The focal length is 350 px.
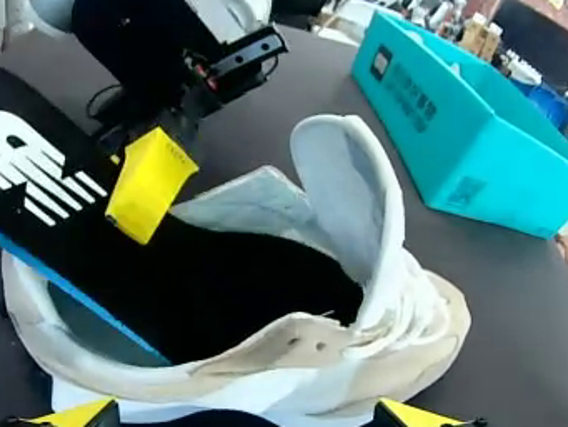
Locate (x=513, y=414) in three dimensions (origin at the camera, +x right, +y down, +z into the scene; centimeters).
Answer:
(22.2, 17.0, 23.5)

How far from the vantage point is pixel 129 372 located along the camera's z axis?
111mm

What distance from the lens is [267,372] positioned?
0.393ft

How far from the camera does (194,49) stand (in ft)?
0.561

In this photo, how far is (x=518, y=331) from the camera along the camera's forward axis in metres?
0.308

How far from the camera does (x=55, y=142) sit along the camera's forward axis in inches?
3.95

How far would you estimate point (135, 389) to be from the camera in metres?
0.112

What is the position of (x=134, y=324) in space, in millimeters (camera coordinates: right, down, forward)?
(-53, 38, 111)

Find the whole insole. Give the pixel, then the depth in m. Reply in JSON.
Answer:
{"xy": [27, 174], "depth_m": 0.085}

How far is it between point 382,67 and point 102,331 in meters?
0.535

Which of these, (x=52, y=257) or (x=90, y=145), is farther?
(x=90, y=145)

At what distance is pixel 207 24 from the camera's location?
17.0 centimetres

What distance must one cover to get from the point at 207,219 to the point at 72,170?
75 millimetres

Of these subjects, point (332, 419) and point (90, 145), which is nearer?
point (90, 145)

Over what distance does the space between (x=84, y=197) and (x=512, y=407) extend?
363 mm

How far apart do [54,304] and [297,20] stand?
1797 millimetres

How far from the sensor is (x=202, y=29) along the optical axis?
0.167 m

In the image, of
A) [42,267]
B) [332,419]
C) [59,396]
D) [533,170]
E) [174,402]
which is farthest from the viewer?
[533,170]
